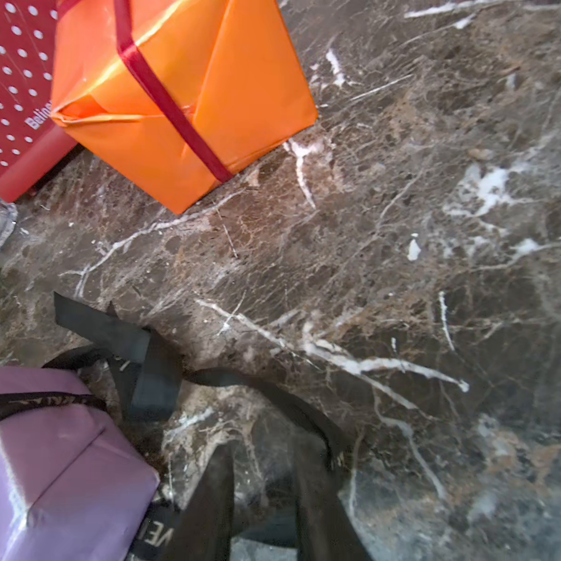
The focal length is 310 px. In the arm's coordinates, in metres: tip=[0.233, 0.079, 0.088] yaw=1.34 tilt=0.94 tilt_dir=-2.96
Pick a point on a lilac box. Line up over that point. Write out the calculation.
Lilac box: pixel (57, 493)
Spot straight below the gripper: (340, 437)
Error right in the picture: about -0.121 m
Error up in the picture: about -0.024 m
Picture right, in the arm's axes = (cos(yaw), sin(yaw)) = (cos(1.34), sin(1.34)) = (0.229, 0.973)
Picture up, in the arm's axes = (-sin(yaw), cos(yaw)) = (-0.973, 0.229)
Move = error right * picture right + error up * picture up = -0.121 * (0.229, 0.973) + (-0.024) * (-0.973, 0.229) = (-0.004, -0.123) m
Goal = tip + move = (0.233, 0.079) + (-0.004, -0.123) = (0.229, -0.044) m
Distance to move = sqrt((-0.004)^2 + (-0.123)^2) = 0.123 m
Lined up before the move (within 0.02 m)? 0.123 >= 0.02, so no
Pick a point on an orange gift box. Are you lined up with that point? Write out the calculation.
Orange gift box: pixel (182, 94)
Spot straight below the gripper: (340, 437)
Error right in the picture: about -0.057 m
Error up in the picture: about 0.172 m
Picture right, in the arm's axes = (cos(yaw), sin(yaw)) = (cos(1.34), sin(1.34)) = (0.229, 0.973)
Picture up, in the arm's axes = (-sin(yaw), cos(yaw)) = (-0.973, 0.229)
Move = error right * picture right + error up * picture up = -0.057 * (0.229, 0.973) + 0.172 * (-0.973, 0.229) = (-0.180, -0.016) m
Goal = tip + move = (0.233, 0.079) + (-0.180, -0.016) = (0.053, 0.063) m
Distance to move = sqrt((-0.180)^2 + (-0.016)^2) = 0.181 m
Lined up (within 0.02 m)? 0.181 >= 0.02, so no
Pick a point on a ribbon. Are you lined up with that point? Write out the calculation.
Ribbon: pixel (138, 67)
Spot straight below the gripper: (340, 437)
Error right in the picture: about -0.066 m
Error up in the picture: about 0.170 m
Picture right, in the arm's axes = (cos(yaw), sin(yaw)) = (cos(1.34), sin(1.34)) = (0.229, 0.973)
Picture up, in the arm's axes = (-sin(yaw), cos(yaw)) = (-0.973, 0.229)
Move = error right * picture right + error up * picture up = -0.066 * (0.229, 0.973) + 0.170 * (-0.973, 0.229) = (-0.181, -0.025) m
Goal = tip + move = (0.233, 0.079) + (-0.181, -0.025) = (0.052, 0.054) m
Distance to move = sqrt((-0.181)^2 + (-0.025)^2) = 0.183 m
Lined up (within 0.02 m)? 0.183 >= 0.02, so no
